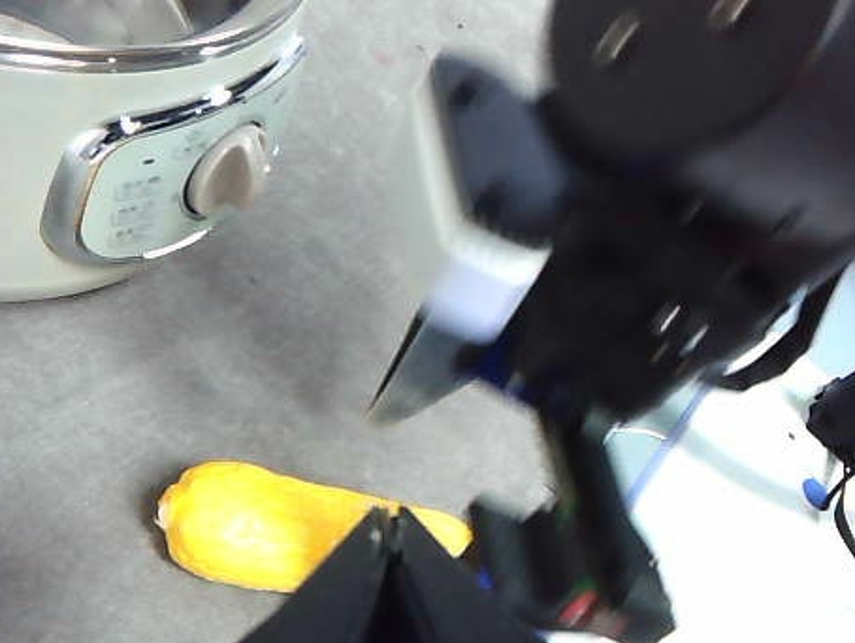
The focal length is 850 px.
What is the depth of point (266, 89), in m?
0.312
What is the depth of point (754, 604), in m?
0.447
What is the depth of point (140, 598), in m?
0.312
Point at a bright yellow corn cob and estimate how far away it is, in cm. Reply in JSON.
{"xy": [264, 528], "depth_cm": 31.5}
